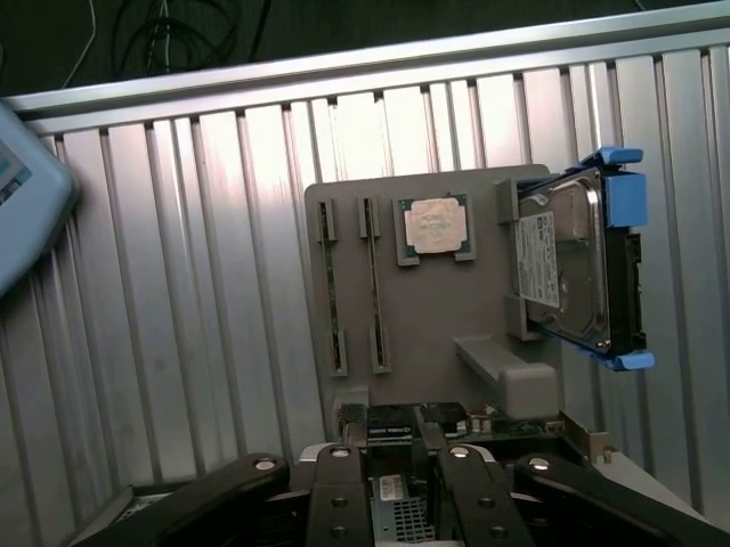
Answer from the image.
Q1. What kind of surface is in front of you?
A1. It's a shiny, silver metal surface with long grooves running along it.

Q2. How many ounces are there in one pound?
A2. There are 16 ounces in one pound.

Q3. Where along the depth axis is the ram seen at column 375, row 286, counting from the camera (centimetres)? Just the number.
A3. 37.1

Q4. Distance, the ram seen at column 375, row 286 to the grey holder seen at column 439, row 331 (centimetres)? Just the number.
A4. 6.7

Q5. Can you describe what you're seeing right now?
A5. I see a grey holder with a square silver processor, two thin upright circuit boards and a hard drive with blue clips, with my black gripper at the bottom of the view.

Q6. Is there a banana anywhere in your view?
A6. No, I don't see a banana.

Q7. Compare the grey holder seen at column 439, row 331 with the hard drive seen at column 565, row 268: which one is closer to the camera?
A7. hard drive

